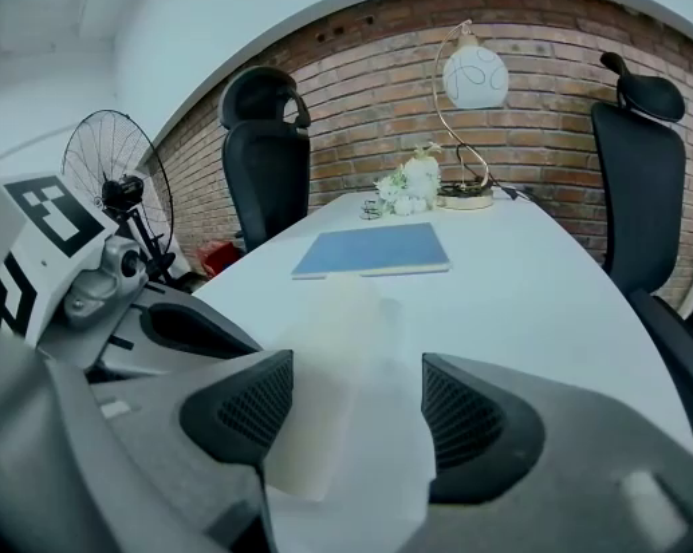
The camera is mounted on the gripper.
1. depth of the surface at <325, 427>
Its depth is about 4.8 in.
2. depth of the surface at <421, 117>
Its depth is about 20.3 in.
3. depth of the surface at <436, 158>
Its depth is about 22.7 in.
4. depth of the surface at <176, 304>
Its depth is about 4.9 in.
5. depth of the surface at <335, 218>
Its depth is about 19.4 in.
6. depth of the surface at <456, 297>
Its depth is about 7.6 in.
